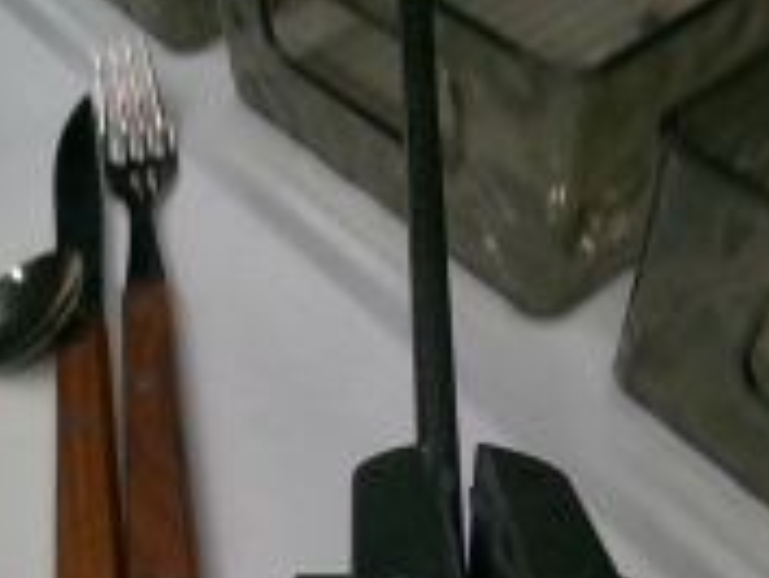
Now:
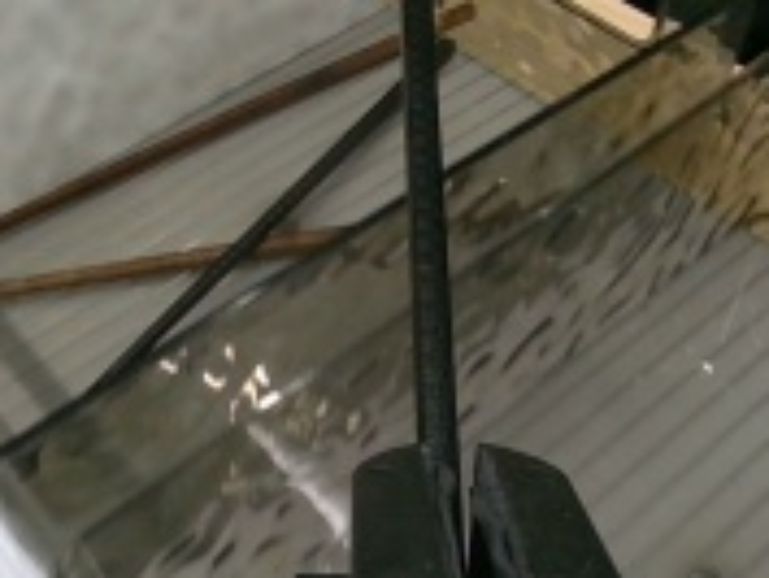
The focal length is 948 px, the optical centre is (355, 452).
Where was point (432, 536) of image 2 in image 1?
on the gripper
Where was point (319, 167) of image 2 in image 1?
out of view
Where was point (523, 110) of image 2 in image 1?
out of view
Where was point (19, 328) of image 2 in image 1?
out of view
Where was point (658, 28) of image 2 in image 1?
out of view
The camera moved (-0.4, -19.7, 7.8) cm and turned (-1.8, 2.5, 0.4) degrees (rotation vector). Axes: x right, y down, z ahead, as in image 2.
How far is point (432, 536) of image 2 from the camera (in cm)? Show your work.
Match in image 1: it moves with the camera, so can't triangulate
Depth ≈ 8.3 cm
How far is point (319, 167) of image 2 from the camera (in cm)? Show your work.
Match in image 1: out of view, so can't triangulate
Depth ≈ 33.6 cm
